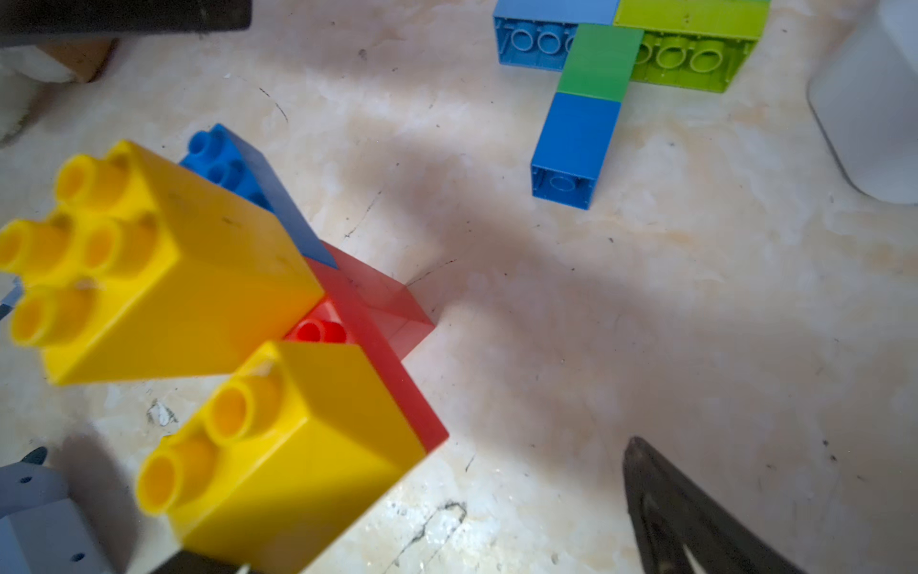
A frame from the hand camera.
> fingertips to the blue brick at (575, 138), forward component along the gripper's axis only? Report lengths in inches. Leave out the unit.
4.0
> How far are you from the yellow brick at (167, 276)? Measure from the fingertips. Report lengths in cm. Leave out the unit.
8.3
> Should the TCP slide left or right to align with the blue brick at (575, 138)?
right
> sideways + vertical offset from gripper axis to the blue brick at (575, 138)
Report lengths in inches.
2.0 right / 3.0 up
